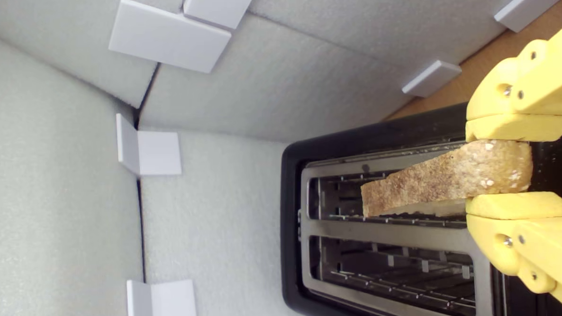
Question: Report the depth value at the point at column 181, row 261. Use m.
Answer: about 0.482 m

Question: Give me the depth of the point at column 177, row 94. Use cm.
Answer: about 52.9 cm

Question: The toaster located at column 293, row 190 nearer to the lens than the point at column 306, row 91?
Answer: yes

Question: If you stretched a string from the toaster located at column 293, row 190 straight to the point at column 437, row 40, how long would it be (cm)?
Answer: about 29.5 cm

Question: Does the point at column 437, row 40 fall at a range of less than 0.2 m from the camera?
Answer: no

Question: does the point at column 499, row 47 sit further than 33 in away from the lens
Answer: no

